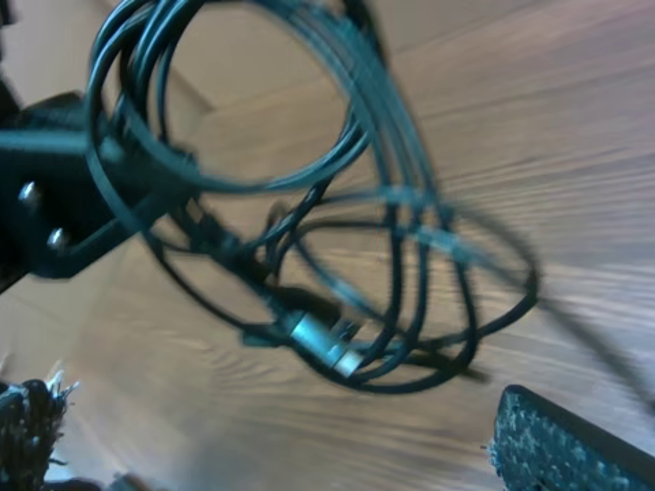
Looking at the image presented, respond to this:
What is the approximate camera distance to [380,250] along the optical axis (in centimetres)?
52.9

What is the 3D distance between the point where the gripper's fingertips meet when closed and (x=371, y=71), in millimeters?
92

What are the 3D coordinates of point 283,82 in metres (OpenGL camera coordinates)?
(-0.093, 0.335, -0.902)

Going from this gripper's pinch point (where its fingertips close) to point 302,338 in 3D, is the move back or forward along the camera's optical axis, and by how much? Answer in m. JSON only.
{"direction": "forward", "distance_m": 0.085}

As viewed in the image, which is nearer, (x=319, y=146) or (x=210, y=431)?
(x=210, y=431)

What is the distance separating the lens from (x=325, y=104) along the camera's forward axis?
77.5 cm

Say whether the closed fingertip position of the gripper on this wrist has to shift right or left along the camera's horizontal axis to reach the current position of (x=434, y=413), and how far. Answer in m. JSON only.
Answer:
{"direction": "right", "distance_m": 0.102}

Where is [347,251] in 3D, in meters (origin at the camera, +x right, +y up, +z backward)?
(0.023, -0.007, -0.560)

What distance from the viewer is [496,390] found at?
37.9cm

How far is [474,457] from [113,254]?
33.70 inches

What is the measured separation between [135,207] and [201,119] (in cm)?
103.3

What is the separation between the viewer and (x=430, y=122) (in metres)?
0.592

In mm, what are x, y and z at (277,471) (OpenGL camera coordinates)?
(-53, -235, -456)

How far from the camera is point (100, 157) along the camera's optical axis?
0.147 metres

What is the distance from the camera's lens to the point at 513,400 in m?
0.092

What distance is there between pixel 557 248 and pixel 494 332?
9.2 cm

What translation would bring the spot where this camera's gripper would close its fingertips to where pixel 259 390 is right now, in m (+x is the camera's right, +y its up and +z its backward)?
(-0.072, -0.140, -0.431)

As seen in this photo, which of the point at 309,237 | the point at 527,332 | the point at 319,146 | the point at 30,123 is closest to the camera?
the point at 30,123

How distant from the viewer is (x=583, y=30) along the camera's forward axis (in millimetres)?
521

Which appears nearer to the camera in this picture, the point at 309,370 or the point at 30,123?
the point at 30,123

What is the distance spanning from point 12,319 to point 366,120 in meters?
0.940

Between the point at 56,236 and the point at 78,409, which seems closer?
the point at 56,236

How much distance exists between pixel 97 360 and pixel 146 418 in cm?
24.4

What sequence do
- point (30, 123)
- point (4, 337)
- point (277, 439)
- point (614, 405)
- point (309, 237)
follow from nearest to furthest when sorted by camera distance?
point (30, 123) → point (614, 405) → point (277, 439) → point (309, 237) → point (4, 337)

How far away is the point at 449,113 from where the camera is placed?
1.898 feet

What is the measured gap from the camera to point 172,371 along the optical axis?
0.643 m

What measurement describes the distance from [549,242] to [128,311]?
719 mm
